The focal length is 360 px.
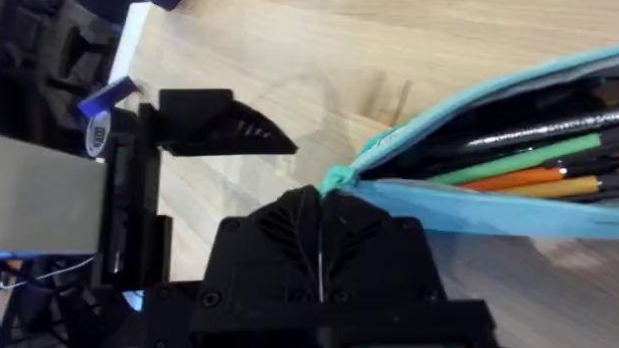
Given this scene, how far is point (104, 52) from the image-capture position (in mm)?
1696

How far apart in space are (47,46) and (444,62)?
17.545 feet

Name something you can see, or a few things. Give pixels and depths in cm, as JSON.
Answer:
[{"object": "pens", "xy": [532, 160], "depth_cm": 22.3}]

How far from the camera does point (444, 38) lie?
1.025ft

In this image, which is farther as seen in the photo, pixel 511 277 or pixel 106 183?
pixel 511 277

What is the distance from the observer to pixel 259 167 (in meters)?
0.435

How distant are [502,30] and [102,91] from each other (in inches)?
24.02

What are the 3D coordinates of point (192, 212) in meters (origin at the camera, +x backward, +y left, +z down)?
(-0.508, 0.162, 0.053)

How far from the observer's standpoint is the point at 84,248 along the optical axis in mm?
213

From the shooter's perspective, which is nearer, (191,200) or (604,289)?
(604,289)

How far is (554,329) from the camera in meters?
0.236

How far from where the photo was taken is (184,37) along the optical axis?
592 millimetres

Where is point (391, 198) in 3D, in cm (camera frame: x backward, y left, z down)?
(-22.6, -5.2, 1.5)

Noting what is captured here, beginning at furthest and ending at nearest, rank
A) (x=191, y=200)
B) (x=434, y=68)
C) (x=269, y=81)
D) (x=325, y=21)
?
(x=191, y=200) > (x=269, y=81) > (x=325, y=21) > (x=434, y=68)

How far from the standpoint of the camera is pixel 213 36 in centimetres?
54.0

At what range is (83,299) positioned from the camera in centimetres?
253.1

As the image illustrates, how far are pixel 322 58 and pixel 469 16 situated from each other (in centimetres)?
15.5

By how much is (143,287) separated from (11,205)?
0.088m
